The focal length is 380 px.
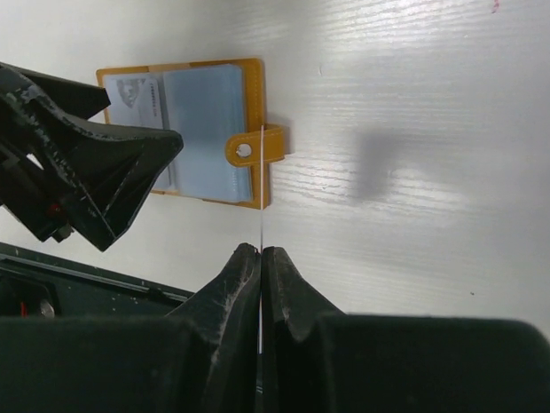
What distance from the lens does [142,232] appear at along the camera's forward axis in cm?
36.1

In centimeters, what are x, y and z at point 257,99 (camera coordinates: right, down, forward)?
(-1.2, -7.1, 25.4)

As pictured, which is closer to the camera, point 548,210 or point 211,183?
point 548,210

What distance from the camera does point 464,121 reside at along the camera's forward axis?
0.671ft

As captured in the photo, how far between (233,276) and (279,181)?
17.3 centimetres

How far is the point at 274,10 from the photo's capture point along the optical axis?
233 mm

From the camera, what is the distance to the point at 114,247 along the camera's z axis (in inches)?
15.38

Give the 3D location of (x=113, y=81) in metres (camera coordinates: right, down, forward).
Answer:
(-0.131, -0.101, 0.305)

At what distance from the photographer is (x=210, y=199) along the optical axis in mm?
297

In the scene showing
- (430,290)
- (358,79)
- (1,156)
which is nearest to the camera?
(1,156)

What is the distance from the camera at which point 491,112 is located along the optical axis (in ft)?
0.648

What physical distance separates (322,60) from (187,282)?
229 millimetres

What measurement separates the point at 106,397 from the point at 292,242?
0.836 ft

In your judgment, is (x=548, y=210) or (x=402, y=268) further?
(x=402, y=268)

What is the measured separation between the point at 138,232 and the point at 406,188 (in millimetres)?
251

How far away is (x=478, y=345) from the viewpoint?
3.3 centimetres

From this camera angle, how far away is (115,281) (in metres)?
0.411

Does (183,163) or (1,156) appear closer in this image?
(1,156)

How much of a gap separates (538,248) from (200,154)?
221 millimetres

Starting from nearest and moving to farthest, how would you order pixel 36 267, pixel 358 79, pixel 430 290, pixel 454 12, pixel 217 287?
1. pixel 217 287
2. pixel 454 12
3. pixel 358 79
4. pixel 430 290
5. pixel 36 267

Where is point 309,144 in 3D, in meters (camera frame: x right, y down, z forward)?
(0.022, -0.041, 0.251)

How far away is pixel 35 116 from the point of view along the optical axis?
14.2 centimetres
